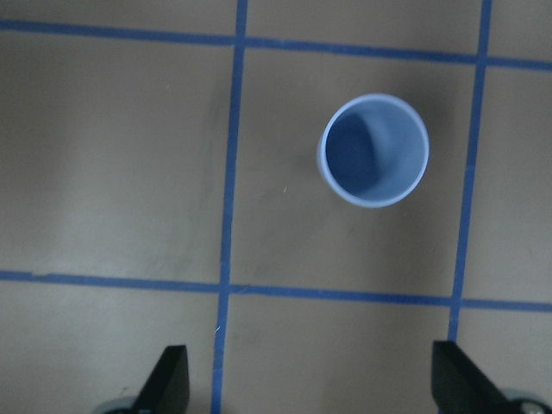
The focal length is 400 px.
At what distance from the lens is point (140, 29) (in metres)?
0.375

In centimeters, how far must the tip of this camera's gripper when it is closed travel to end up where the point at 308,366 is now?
27.0

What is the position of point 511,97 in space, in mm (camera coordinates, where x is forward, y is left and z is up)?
(389, -227, 107)

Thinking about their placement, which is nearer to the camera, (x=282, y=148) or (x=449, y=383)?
(x=449, y=383)

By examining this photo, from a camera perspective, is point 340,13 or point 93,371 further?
point 93,371

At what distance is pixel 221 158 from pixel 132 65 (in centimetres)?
12.0

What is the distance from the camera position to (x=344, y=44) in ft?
1.250

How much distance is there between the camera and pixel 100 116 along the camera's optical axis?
382 mm

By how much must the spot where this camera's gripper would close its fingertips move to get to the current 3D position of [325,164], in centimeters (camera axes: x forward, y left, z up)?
(17.1, -2.8, 9.3)

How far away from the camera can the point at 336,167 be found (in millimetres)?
391

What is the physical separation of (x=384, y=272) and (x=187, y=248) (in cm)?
19.7

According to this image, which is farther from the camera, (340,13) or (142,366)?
(142,366)

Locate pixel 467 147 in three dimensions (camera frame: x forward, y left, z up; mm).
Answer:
(393, -185, 59)

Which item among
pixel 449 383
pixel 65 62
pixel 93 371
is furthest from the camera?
pixel 93 371

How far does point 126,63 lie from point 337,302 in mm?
309

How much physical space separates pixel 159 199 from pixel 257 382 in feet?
0.687

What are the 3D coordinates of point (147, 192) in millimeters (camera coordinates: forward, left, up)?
(389, 126, 14)

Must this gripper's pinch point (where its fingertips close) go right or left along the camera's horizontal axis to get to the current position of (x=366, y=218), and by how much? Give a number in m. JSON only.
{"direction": "right", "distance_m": 0.076}

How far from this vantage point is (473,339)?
410 mm

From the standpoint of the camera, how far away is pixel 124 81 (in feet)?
1.245

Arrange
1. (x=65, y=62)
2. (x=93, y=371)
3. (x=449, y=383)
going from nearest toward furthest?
(x=449, y=383) → (x=65, y=62) → (x=93, y=371)

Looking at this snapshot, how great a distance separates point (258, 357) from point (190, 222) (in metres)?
0.153

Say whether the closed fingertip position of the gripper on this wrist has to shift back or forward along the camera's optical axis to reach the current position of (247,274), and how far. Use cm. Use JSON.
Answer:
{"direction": "forward", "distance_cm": 23.8}

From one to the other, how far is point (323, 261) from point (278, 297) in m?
0.058

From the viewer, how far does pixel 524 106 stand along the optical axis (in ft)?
1.280

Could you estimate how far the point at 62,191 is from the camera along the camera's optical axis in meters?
0.387

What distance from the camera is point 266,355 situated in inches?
15.99
